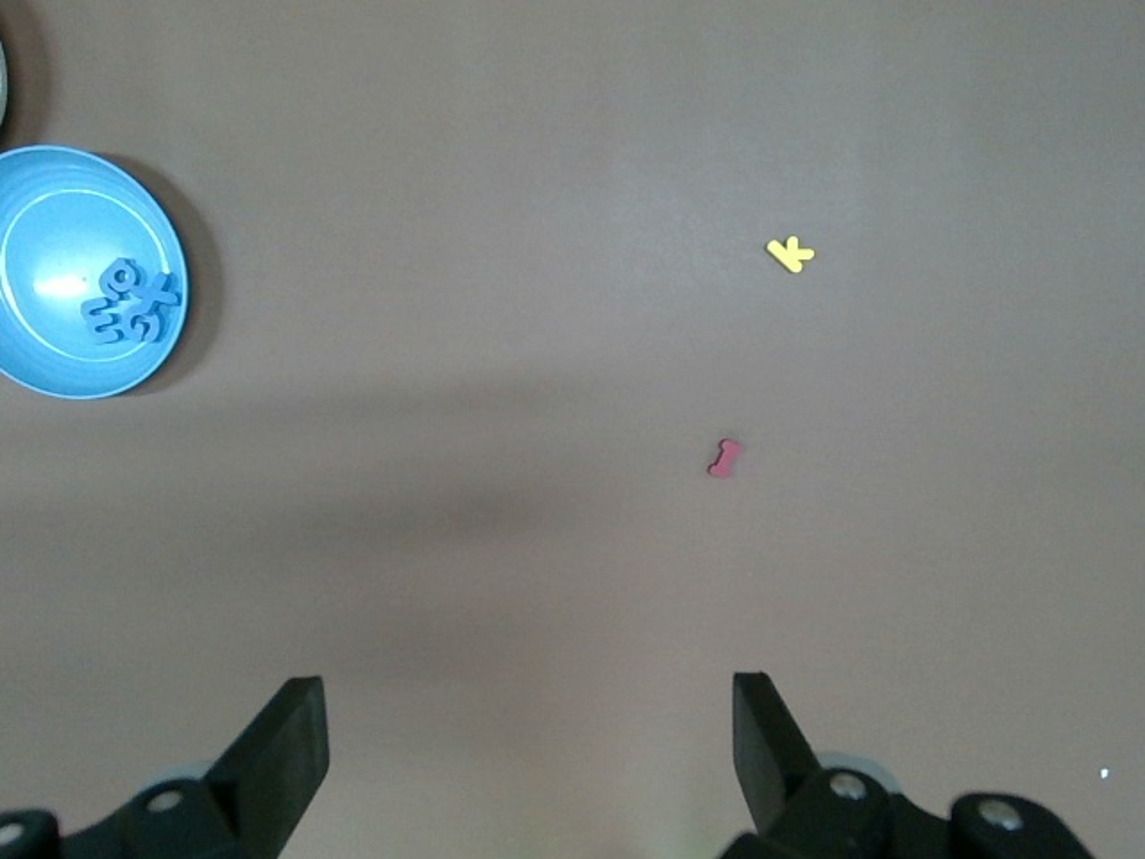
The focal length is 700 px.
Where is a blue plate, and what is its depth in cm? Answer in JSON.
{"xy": [93, 267], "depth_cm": 56.5}
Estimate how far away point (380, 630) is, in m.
0.626
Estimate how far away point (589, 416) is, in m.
0.583
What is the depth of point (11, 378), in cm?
56.1
